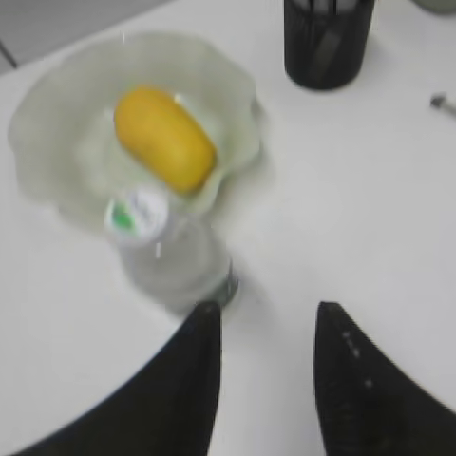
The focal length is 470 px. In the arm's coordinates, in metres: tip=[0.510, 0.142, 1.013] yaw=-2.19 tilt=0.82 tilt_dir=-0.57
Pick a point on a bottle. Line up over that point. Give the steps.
Bottle: pixel (175, 258)
Where the gripper would land: (278, 405)
Gap right in the picture ≈ -0.052 m
Gap up in the picture ≈ 0.064 m
Picture right, in the arm's axes = (cos(yaw), sin(yaw)) = (cos(-2.19), sin(-2.19)) = (-0.580, -0.814)
Picture up, in the arm's axes = (-sin(yaw), cos(yaw)) = (0.814, -0.580)
Move = gap right · picture right + gap up · picture up = -0.052 · (-0.580, -0.814) + 0.064 · (0.814, -0.580) = (0.082, 0.005) m
Target = tip + move = (0.510, 0.142) + (0.082, 0.005) = (0.592, 0.147) m
Length of the move = √(0.082² + 0.005²) = 0.082 m
Lined up already (within 0.02 m)? 0.082 ≥ 0.02, so no
